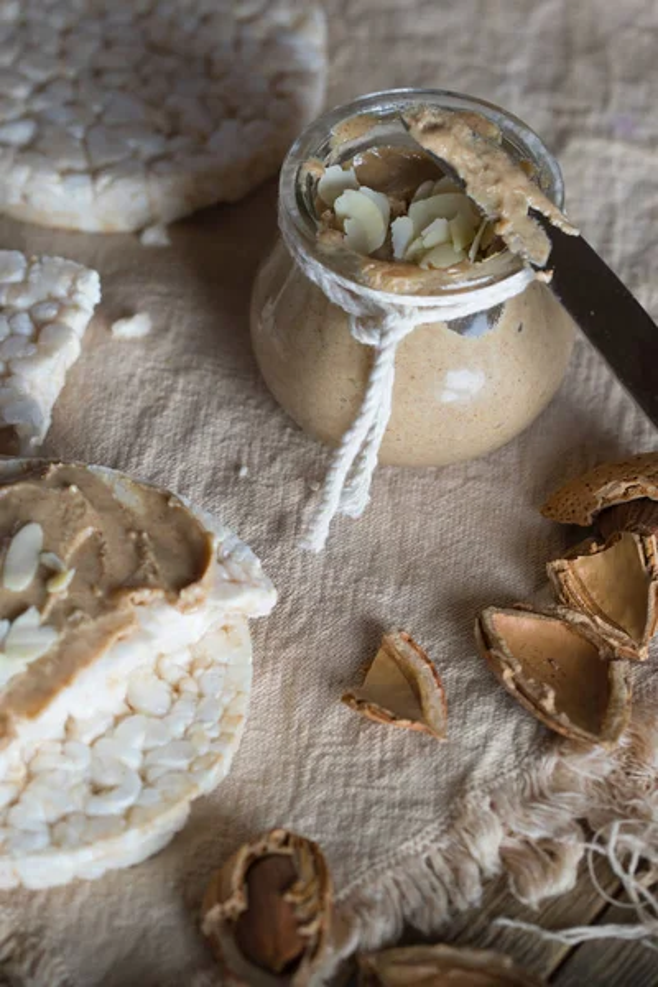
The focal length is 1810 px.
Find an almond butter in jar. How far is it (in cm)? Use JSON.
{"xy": [433, 357], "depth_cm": 38.3}
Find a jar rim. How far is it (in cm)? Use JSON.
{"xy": [392, 111], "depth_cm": 39.4}
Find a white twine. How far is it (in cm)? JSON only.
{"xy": [379, 390], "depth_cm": 37.8}
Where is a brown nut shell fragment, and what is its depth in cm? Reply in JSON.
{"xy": [441, 969], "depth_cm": 34.2}
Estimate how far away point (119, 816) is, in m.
0.347
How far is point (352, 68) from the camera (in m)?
0.502
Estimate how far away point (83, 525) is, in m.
0.359
